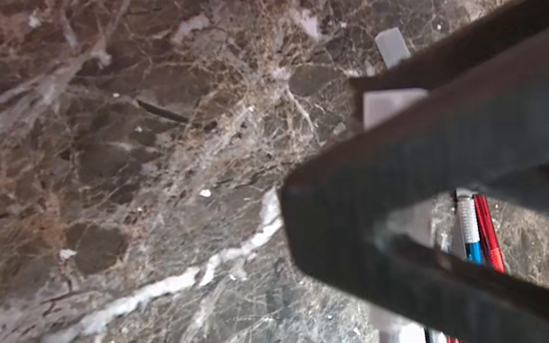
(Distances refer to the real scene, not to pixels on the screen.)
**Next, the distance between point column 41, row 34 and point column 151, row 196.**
2.3 inches.

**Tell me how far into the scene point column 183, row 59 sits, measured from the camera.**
7.4 inches.

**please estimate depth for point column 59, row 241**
6.6 inches.

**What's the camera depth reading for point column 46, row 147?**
6.8 inches.

